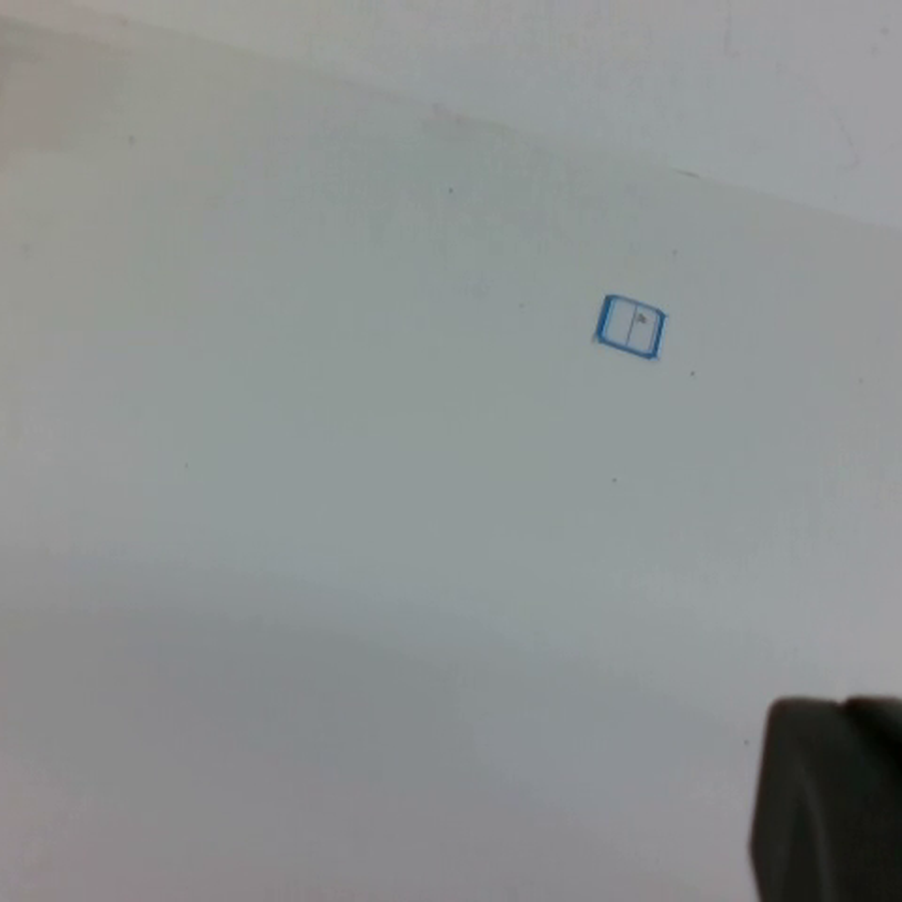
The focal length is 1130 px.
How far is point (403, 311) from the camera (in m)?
0.365
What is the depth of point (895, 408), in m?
0.389
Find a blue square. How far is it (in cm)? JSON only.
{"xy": [628, 326], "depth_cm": 38.8}
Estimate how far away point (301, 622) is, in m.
0.268
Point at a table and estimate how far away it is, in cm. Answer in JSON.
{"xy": [269, 566], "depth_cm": 27.8}
